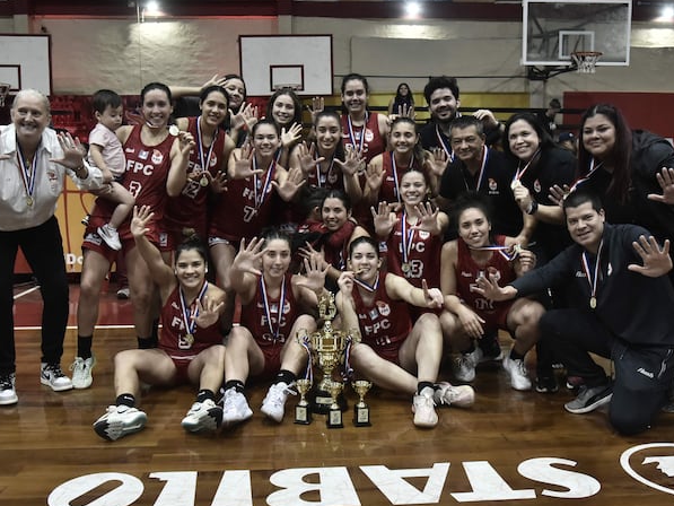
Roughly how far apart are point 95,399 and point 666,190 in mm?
3429

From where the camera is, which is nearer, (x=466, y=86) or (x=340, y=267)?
(x=340, y=267)

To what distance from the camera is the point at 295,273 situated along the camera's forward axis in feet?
14.5

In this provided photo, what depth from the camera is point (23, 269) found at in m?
8.61

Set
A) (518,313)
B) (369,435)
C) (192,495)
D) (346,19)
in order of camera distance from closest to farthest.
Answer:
1. (192,495)
2. (369,435)
3. (518,313)
4. (346,19)

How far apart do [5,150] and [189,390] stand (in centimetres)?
178

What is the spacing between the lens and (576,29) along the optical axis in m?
12.3

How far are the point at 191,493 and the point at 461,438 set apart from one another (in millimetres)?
1359

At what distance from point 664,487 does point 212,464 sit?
1.95 m

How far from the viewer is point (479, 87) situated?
45.7 feet

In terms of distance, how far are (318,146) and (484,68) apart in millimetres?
10310

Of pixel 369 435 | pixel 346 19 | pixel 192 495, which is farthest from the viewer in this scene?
pixel 346 19

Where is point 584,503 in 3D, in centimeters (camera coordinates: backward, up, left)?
(-260, -99, -98)

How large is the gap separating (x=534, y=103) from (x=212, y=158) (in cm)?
1117

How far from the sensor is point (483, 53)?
1381 cm

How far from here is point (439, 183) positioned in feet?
15.3

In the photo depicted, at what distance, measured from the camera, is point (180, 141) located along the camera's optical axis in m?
4.11

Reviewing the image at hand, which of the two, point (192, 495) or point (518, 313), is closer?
point (192, 495)

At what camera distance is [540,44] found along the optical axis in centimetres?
1241

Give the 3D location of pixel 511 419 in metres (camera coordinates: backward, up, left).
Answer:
(-3.55, -0.90, -0.95)

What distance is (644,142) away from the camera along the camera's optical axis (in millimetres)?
3675

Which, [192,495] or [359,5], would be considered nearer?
[192,495]

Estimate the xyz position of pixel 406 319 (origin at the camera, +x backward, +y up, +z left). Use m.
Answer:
(-4.01, -0.41, -0.43)
